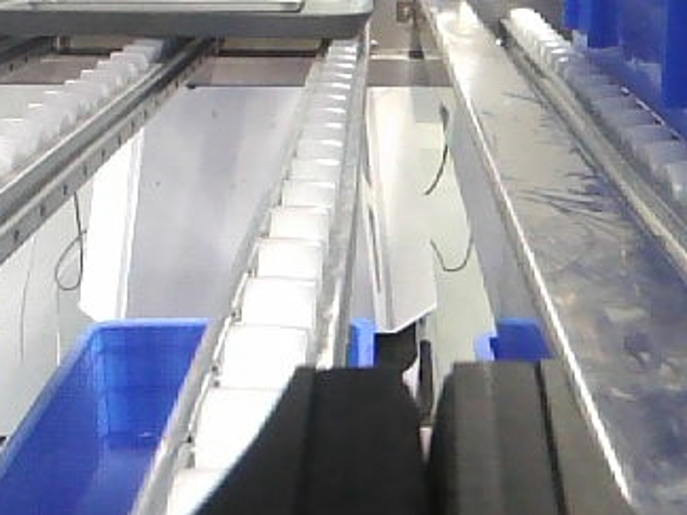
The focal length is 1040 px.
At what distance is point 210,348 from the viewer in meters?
0.302

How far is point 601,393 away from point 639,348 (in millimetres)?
21

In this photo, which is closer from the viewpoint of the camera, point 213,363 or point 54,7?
point 213,363

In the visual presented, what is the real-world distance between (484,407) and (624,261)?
0.185 metres

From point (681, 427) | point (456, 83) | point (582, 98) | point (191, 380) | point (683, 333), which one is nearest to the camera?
point (681, 427)

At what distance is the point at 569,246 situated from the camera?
28.9 centimetres

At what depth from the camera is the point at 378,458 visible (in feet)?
0.315

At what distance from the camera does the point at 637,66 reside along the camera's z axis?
23.08 inches

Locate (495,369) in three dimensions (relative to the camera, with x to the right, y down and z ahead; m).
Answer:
(0.016, 0.012, 0.110)

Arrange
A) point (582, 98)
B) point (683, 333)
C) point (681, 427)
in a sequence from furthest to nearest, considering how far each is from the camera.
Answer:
point (582, 98), point (683, 333), point (681, 427)

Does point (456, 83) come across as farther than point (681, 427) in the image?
Yes

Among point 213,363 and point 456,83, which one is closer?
point 213,363

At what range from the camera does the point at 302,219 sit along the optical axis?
0.396 meters

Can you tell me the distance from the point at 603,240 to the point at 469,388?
0.197 metres

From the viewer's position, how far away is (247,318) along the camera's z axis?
1.022 feet

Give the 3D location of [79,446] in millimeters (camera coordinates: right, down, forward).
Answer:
(-284, 203, 1190)

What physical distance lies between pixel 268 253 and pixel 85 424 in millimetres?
922

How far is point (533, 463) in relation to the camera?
0.094 meters

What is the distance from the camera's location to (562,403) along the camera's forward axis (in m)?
0.104

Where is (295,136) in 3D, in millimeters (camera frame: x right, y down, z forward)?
(-23, -59, 513)

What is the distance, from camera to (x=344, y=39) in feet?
2.747

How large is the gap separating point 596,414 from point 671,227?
22.0 centimetres
